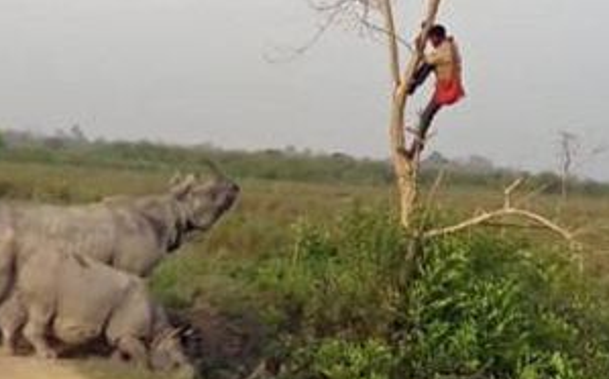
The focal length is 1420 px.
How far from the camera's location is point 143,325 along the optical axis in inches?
453

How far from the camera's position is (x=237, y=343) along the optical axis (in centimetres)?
1399

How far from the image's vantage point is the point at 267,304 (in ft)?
39.7

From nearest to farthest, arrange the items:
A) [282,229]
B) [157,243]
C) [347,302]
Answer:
[347,302]
[157,243]
[282,229]

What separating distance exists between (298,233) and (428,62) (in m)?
2.14

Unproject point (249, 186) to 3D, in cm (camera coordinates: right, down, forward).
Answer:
(-197, -11, 5067)

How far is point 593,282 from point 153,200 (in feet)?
13.3

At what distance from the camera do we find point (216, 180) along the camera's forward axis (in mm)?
13652

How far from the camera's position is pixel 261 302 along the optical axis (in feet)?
40.9

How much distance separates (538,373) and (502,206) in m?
1.33

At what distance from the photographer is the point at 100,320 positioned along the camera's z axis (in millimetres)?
11483

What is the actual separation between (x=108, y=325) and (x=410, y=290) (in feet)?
8.48

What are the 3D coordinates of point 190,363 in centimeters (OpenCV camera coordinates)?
(-94, 143, 1173)

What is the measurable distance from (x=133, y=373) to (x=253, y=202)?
23.8m

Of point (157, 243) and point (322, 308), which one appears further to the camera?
point (157, 243)

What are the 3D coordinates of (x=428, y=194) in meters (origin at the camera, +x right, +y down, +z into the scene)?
(0.98, 0.04, 11.30)

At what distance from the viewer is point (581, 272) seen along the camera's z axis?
11.3m

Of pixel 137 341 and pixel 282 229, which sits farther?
pixel 282 229

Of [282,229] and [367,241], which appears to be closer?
[367,241]

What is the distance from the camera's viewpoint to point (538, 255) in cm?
1144

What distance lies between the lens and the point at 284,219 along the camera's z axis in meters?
28.2

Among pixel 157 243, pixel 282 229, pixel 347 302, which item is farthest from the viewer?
pixel 282 229

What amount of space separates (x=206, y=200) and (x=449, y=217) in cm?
307
